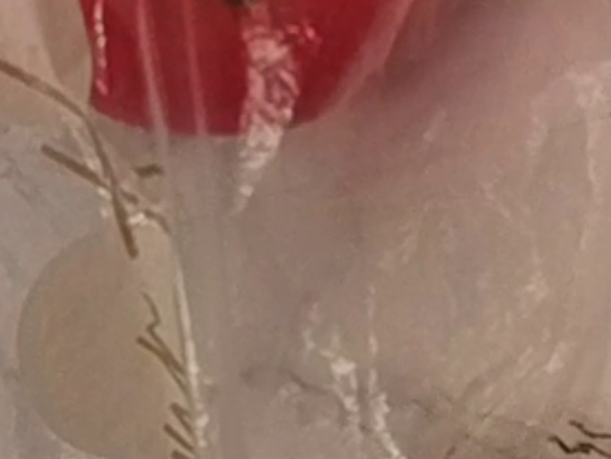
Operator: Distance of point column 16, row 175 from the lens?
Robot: 15.9 centimeters.
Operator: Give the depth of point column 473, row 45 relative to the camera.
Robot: 12.7 centimeters.
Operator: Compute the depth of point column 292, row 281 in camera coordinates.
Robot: 13.4 centimeters.
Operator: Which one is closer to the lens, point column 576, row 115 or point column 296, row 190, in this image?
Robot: Point column 576, row 115.
